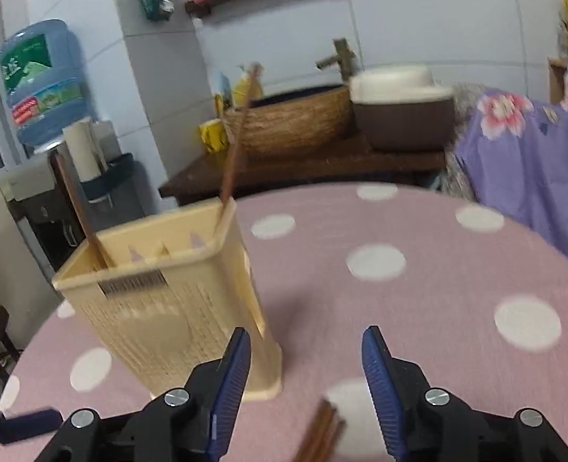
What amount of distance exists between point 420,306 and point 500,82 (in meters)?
1.013

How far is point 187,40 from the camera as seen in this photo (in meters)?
1.035

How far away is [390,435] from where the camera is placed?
71 millimetres

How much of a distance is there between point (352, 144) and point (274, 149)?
0.196m

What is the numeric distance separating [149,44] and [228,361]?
1.078 m

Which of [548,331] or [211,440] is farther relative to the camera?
[548,331]

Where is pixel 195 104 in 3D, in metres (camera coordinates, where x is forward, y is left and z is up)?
(1.102, 0.326, 0.460)

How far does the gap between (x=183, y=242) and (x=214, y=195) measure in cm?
70.6

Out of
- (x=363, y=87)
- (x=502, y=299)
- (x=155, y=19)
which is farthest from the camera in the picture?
(x=155, y=19)

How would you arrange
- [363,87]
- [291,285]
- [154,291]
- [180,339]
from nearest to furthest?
[154,291] < [180,339] < [291,285] < [363,87]

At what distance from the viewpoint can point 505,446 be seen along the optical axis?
0.054 m

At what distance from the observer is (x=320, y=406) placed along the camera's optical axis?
23.1 cm

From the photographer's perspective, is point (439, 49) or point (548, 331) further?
point (439, 49)

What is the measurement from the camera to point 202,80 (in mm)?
1139

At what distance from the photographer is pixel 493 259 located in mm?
323

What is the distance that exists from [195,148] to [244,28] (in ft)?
1.590

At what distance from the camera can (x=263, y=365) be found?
0.241 meters

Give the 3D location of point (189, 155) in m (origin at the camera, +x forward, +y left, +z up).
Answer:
(1.080, 0.328, 0.260)

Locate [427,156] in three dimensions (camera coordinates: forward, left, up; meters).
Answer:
(0.656, -0.311, 0.166)

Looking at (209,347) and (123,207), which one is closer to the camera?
(209,347)

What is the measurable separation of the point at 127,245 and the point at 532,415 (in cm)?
28.1

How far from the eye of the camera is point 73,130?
714 millimetres

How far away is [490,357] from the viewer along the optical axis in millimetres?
222
